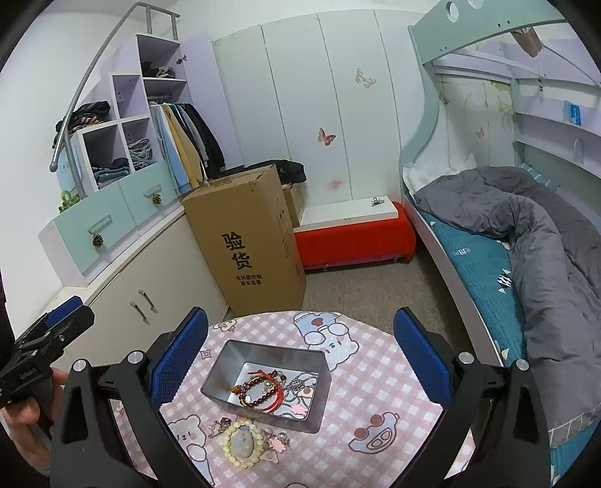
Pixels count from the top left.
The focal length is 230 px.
Input: i need the depth for the grey metal tin at (x=220, y=372)
Use millimeters. A rough figure will do. Answer in a sentence.
Output: The grey metal tin at (x=220, y=372) appears at a camera distance of 270 millimetres.
Input: Determine the additional camera distance of the spot at pixel (x=209, y=177) over the round pink checked table at (x=376, y=405). Use millimeters. A rough figure will do. Answer in a sentence.
Output: The extra depth of the spot at pixel (x=209, y=177) over the round pink checked table at (x=376, y=405) is 1149 millimetres.
Input: Estimate depth: the spot at pixel (x=476, y=238). Use millimeters. A rough figure will do. Answer in a sentence.
Output: The estimated depth of the spot at pixel (x=476, y=238) from the camera is 852 millimetres.
Input: Between the spot at pixel (x=415, y=334) and the spot at pixel (x=375, y=383), which is further from where the shot was taken? Answer in a sentence.
Output: Looking at the spot at pixel (x=375, y=383) and the spot at pixel (x=415, y=334), the one further back is the spot at pixel (x=375, y=383).
Input: how far between the round pink checked table at (x=376, y=405) and the grey metal tin at (x=220, y=372)
Use millimeters. A rough figure will do. Answer in a sentence.
Output: Measured in 3D, the distance from the round pink checked table at (x=376, y=405) to the grey metal tin at (x=220, y=372) is 211 millimetres.
